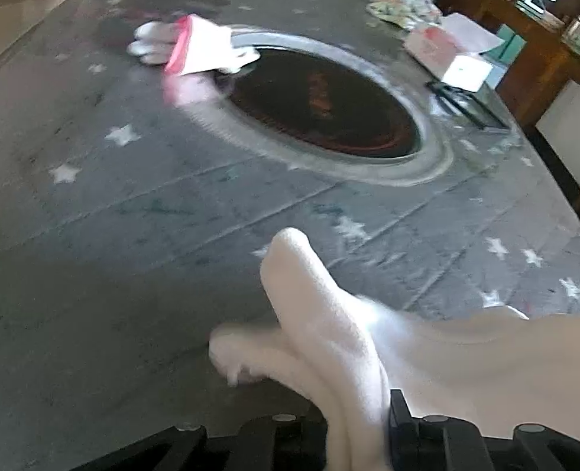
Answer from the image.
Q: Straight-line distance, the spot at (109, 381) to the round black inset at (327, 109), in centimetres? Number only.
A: 33.9
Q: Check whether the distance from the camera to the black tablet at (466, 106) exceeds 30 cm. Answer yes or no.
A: yes
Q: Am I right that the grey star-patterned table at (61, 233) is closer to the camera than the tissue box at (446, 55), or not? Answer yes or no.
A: yes
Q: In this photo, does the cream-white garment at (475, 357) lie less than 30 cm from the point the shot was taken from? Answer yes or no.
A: yes
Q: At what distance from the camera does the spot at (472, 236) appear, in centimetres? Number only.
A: 35.2
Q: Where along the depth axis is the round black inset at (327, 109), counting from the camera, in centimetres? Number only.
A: 43.4
